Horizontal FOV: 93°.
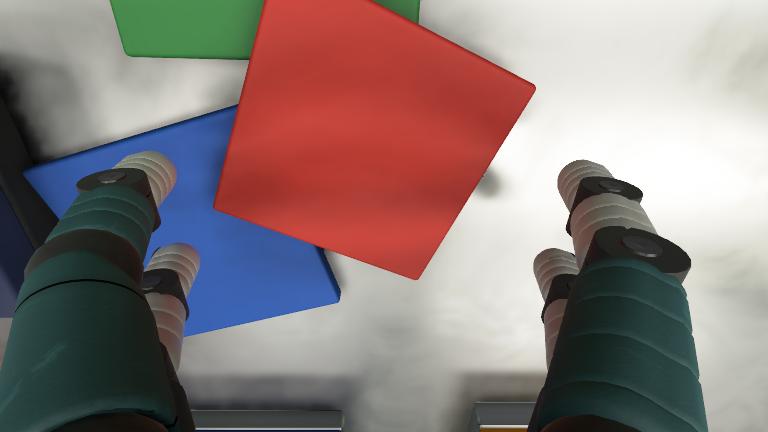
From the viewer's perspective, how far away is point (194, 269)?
0.136 metres

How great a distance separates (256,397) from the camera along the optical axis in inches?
9.79

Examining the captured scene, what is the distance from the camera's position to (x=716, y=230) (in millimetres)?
189

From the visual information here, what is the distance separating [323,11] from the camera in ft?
0.397

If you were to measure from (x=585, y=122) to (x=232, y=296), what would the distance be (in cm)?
19.2

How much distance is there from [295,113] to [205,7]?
0.154 feet

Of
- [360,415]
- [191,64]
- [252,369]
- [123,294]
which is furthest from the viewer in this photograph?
[360,415]

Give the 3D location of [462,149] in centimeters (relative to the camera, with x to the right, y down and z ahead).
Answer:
(3.1, -2.7, 14.5)

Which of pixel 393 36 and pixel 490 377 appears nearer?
pixel 393 36

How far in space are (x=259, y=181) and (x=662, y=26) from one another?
0.172 meters

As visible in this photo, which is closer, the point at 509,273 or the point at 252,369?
the point at 509,273

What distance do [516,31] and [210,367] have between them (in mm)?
253

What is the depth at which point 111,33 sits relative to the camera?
0.141 meters

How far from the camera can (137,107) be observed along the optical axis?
155 mm

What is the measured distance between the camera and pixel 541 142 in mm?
165

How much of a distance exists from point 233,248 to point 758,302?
0.297 metres

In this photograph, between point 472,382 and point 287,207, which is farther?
point 472,382

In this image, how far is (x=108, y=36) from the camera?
0.142 meters

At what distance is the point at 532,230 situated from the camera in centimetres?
18.7

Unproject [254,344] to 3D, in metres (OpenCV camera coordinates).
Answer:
(-0.080, 0.079, 0.224)

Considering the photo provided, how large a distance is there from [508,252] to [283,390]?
0.572 ft

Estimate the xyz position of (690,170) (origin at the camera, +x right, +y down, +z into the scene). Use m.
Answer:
(0.145, -0.022, 0.172)

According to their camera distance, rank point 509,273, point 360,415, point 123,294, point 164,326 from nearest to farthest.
point 123,294 → point 164,326 → point 509,273 → point 360,415
